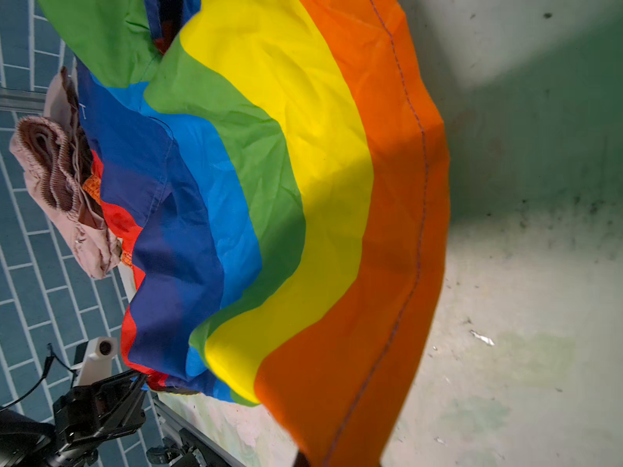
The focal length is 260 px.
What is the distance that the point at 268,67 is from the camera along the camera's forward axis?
16.3 centimetres

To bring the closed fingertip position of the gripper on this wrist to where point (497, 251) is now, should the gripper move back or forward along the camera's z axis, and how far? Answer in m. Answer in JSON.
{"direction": "forward", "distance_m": 0.027}

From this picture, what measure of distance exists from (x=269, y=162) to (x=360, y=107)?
0.08 meters

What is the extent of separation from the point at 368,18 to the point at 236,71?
0.09m

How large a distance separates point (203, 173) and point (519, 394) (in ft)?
0.87

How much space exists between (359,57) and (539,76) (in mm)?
77

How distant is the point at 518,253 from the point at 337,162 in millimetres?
98

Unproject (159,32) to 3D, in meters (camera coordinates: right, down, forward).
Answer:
(-0.121, -0.152, 0.229)

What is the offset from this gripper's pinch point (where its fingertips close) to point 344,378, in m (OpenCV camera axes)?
(0.005, -0.008, -0.007)

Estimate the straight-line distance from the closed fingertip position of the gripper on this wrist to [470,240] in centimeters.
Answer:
9.6

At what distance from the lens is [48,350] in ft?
2.01

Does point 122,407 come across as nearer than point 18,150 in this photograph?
Yes

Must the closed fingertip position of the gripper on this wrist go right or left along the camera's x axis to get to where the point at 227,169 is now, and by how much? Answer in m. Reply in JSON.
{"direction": "left", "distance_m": 0.074}

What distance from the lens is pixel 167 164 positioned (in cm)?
27.5

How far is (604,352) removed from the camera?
0.10 meters

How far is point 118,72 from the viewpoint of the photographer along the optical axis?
249 millimetres

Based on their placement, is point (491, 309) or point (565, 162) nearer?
point (565, 162)

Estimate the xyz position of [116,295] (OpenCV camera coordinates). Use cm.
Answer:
(-49.5, 15.0, 71.1)

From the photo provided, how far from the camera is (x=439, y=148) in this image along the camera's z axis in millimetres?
124

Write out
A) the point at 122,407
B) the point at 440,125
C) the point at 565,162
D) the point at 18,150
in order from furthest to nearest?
1. the point at 18,150
2. the point at 122,407
3. the point at 440,125
4. the point at 565,162

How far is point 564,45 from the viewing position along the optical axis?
0.09 metres

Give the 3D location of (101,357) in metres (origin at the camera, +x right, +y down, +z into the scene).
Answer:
(-0.285, 0.159, 0.379)

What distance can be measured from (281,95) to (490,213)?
0.13 m

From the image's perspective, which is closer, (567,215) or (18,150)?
(567,215)

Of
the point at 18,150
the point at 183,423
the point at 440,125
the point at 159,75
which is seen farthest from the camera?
the point at 183,423

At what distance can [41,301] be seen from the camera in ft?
2.05

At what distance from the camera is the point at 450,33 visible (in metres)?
0.12
